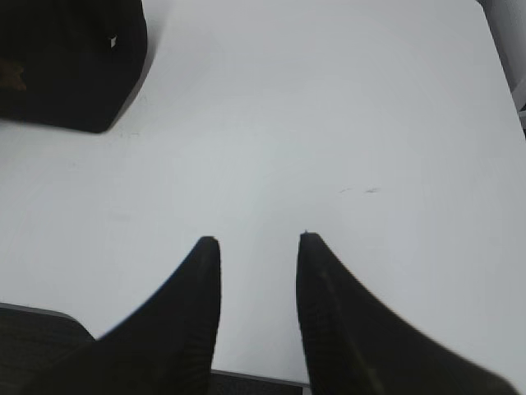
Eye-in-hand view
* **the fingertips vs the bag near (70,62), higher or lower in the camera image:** lower
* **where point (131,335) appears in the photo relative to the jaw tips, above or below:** below
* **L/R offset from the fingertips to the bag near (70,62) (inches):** left by 7
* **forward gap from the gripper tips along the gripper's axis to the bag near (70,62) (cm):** 29
